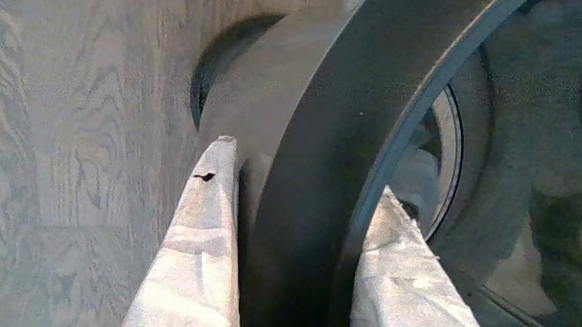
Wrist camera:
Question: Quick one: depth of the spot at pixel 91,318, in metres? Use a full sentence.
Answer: Measured from the camera, the spot at pixel 91,318 is 0.747 m away.

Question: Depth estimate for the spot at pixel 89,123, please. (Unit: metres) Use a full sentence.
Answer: The spot at pixel 89,123 lies at roughly 0.648 m from the camera.

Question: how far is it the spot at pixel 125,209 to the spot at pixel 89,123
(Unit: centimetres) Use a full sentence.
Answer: The direct distance between the spot at pixel 125,209 and the spot at pixel 89,123 works out to 14.3 cm.

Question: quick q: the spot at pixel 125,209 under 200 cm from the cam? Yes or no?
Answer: yes

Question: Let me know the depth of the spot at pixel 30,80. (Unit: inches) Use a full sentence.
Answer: The estimated depth of the spot at pixel 30,80 from the camera is 24.1 in.

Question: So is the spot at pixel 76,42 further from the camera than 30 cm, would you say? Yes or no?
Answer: yes

